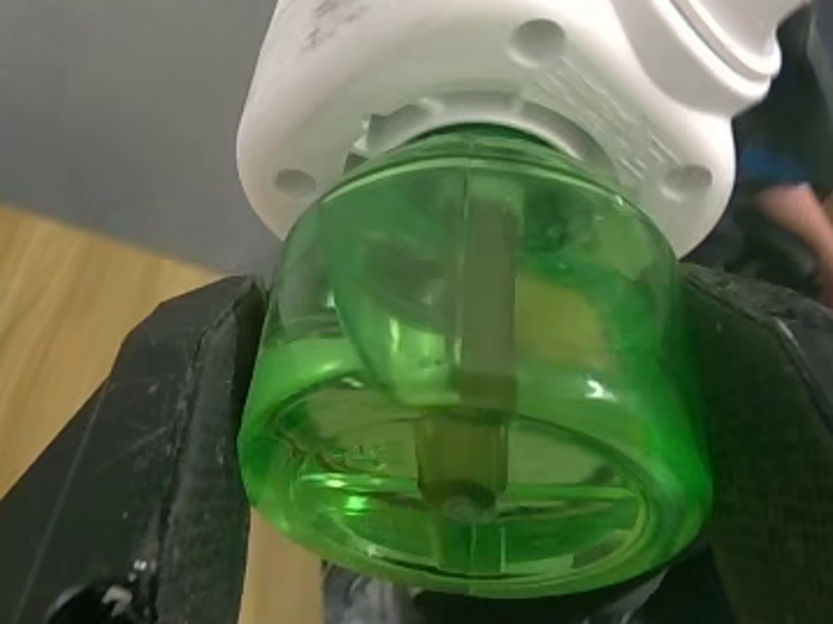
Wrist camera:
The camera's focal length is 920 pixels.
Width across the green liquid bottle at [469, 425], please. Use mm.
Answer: 40 mm.
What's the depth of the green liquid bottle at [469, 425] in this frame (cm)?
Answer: 7.6 cm.
